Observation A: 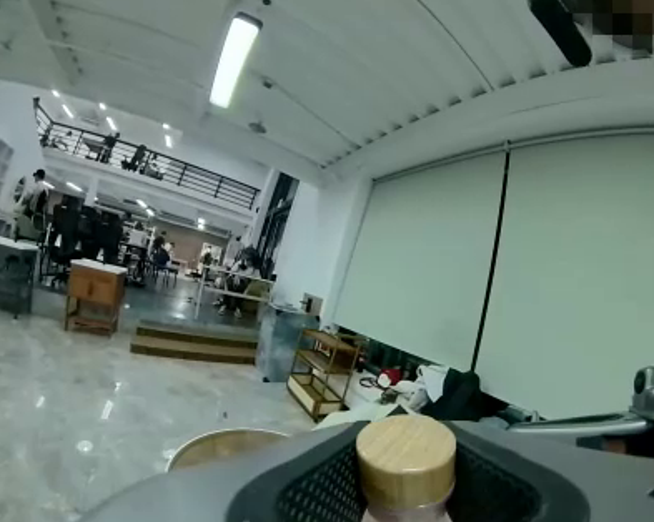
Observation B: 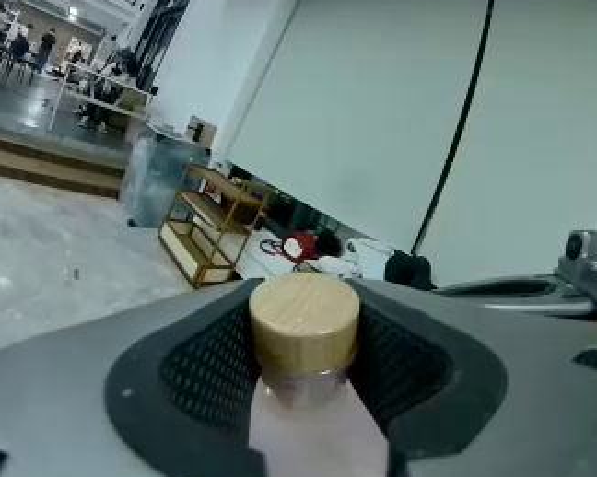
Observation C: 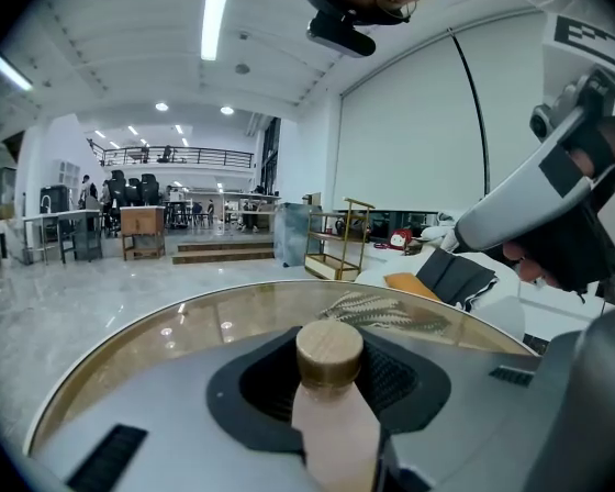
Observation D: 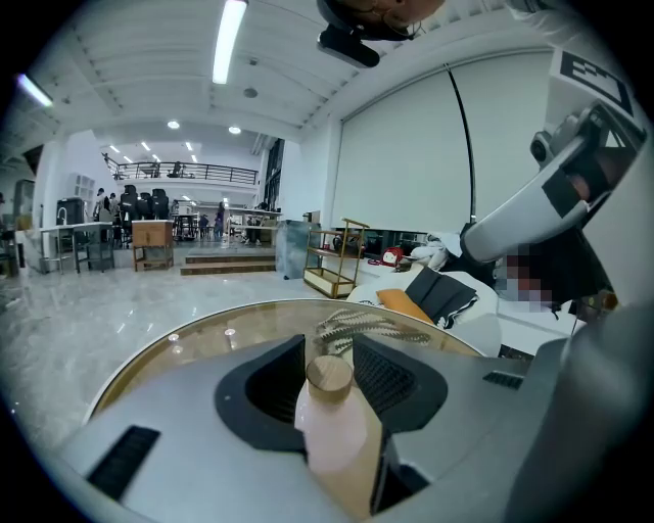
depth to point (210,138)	4.06 m
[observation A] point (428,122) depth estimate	2.03 m
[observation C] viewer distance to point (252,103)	2.39 m
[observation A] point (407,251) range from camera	2.22 m
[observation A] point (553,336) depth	0.99 m
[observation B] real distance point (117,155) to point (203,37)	1.67 m
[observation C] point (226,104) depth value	2.25 m
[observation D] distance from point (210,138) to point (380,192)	6.85 m
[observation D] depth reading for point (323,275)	2.02 m
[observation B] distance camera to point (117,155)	2.57 m
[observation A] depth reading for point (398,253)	2.30 m
